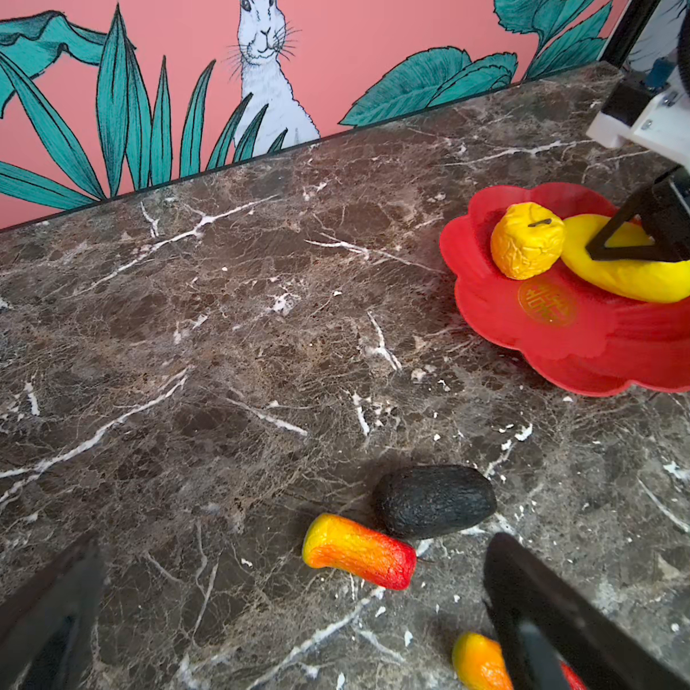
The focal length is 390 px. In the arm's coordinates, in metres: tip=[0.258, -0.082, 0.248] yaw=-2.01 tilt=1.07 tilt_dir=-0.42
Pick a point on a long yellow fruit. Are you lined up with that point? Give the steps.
Long yellow fruit: at (634, 278)
Going straight down, the gripper lands at: (304, 601)
Offset right in the picture: about 0.315 m
Offset up in the picture: about 0.231 m
Picture right, in the arm's axes = (cos(yaw), sin(yaw)) = (cos(-2.01), sin(-2.01)) = (-0.425, -0.905)
Picture up, in the arm's axes = (-sin(yaw), cos(yaw)) = (0.905, -0.425)
Move = offset right * picture right + offset up * picture up = 0.315 * (-0.425, -0.905) + 0.231 * (0.905, -0.425) = (0.075, -0.383) m
Target = tip + move = (0.258, -0.082) + (0.075, -0.383) = (0.333, -0.465) m
Length of the move = sqrt(0.075^2 + (-0.383)^2) = 0.390 m
Lined up (within 0.02 m)? 0.390 >= 0.02, so no
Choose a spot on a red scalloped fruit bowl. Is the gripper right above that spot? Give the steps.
Red scalloped fruit bowl: at (617, 357)
Going straight down, the gripper lands at: (304, 601)
Offset right in the picture: about 0.302 m
Offset up in the picture: about 0.177 m
Picture right, in the arm's axes = (cos(yaw), sin(yaw)) = (cos(-2.01), sin(-2.01)) = (-0.425, -0.905)
Picture up, in the arm's axes = (-sin(yaw), cos(yaw)) = (0.905, -0.425)
Move = offset right * picture right + offset up * picture up = 0.302 * (-0.425, -0.905) + 0.177 * (0.905, -0.425) = (0.032, -0.349) m
Target = tip + move = (0.258, -0.082) + (0.032, -0.349) = (0.290, -0.431) m
Length of the move = sqrt(0.032^2 + (-0.349)^2) = 0.350 m
Lined up (within 0.02 m)? 0.350 >= 0.02, so no
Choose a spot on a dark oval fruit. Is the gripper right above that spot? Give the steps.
Dark oval fruit: at (434, 499)
Going straight down, the gripper lands at: (304, 601)
Offset right in the picture: about 0.100 m
Offset up in the picture: about 0.058 m
Picture right, in the arm's axes = (cos(yaw), sin(yaw)) = (cos(-2.01), sin(-2.01)) = (-0.425, -0.905)
Picture up, in the arm's axes = (-sin(yaw), cos(yaw)) = (0.905, -0.425)
Move = offset right * picture right + offset up * picture up = 0.100 * (-0.425, -0.905) + 0.058 * (0.905, -0.425) = (0.010, -0.115) m
Target = tip + move = (0.258, -0.082) + (0.010, -0.115) = (0.268, -0.197) m
Length of the move = sqrt(0.010^2 + (-0.115)^2) = 0.115 m
Lined up (within 0.02 m)? 0.115 >= 0.02, so no
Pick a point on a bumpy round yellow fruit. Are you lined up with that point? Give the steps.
Bumpy round yellow fruit: at (525, 240)
Going straight down, the gripper lands at: (304, 601)
Offset right in the picture: about 0.230 m
Offset up in the picture: about 0.280 m
Picture right, in the arm's axes = (cos(yaw), sin(yaw)) = (cos(-2.01), sin(-2.01)) = (-0.425, -0.905)
Picture up, in the arm's axes = (-sin(yaw), cos(yaw)) = (0.905, -0.425)
Move = offset right * picture right + offset up * picture up = 0.230 * (-0.425, -0.905) + 0.280 * (0.905, -0.425) = (0.156, -0.327) m
Target = tip + move = (0.258, -0.082) + (0.156, -0.327) = (0.414, -0.409) m
Length of the move = sqrt(0.156^2 + (-0.327)^2) = 0.362 m
Lined up (within 0.02 m)? 0.362 >= 0.02, so no
